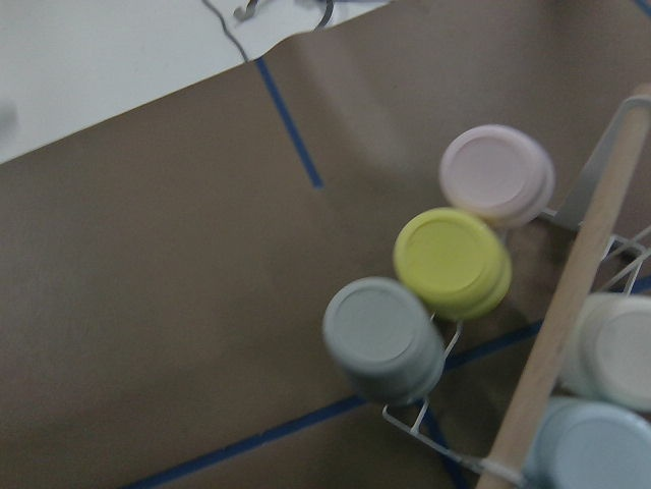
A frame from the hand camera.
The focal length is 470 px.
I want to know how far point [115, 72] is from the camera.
From the viewpoint of this photo, point [115, 72] is 803 mm away.
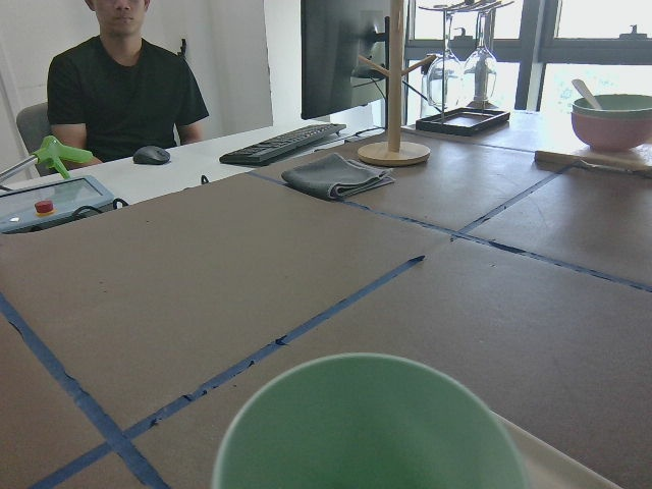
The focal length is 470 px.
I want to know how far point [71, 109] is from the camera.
From the viewpoint of this photo, point [71, 109] is 1469 mm away.
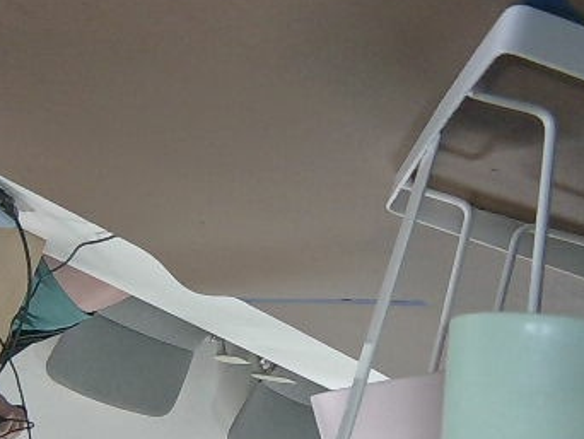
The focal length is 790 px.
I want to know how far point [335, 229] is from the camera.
From the viewpoint of this photo, point [335, 229] is 414 mm away.
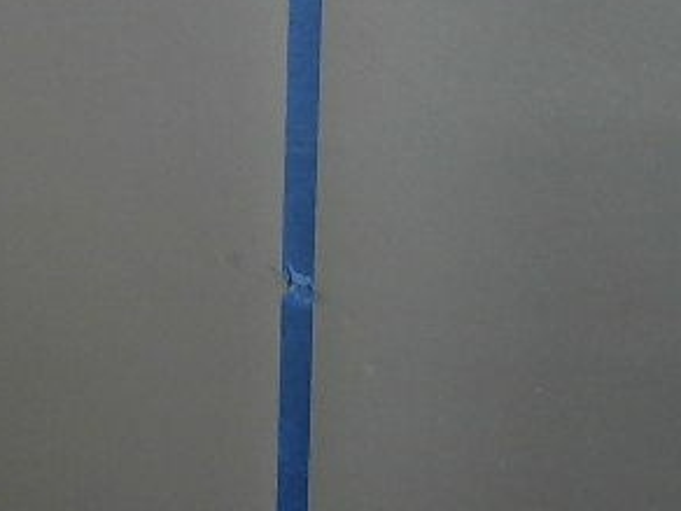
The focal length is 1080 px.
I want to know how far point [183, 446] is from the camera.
From the viewpoint of this photo, point [183, 446] is 340 mm away.
